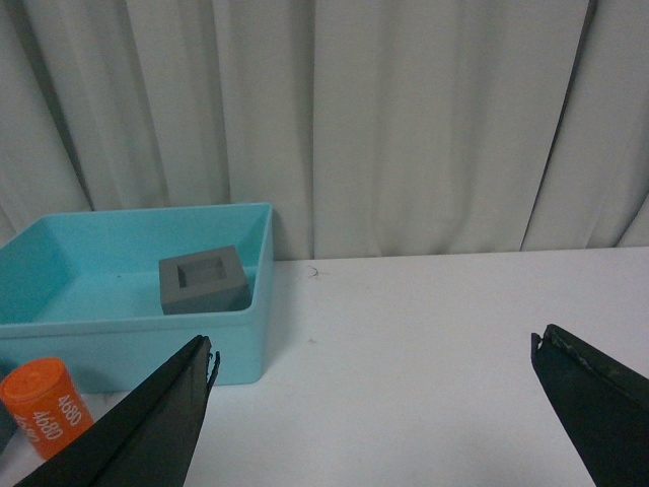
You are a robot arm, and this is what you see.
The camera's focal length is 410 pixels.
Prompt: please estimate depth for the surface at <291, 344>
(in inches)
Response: About 18.4 inches.

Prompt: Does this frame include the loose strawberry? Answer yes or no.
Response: No.

